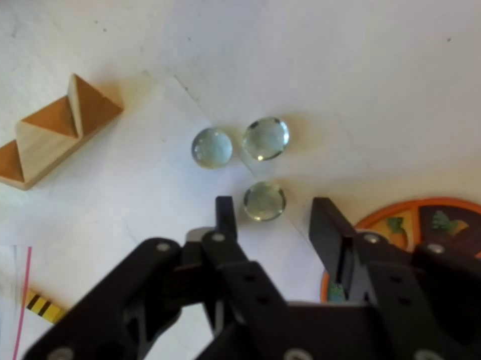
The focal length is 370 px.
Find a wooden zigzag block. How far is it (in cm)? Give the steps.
Position in the image: (55, 130)
Edges: (27, 117), (63, 159)
Apparent size = √((63 - 27)² + (159 - 117)²) = 55 px
Physical size ≈ 2.1 cm
Distance from the camera = focal length × physical size / apparent size = 370 × 2.1 / 55 = 14.1 cm
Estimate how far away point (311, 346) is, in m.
0.073
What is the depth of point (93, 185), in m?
0.174
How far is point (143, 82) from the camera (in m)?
0.158
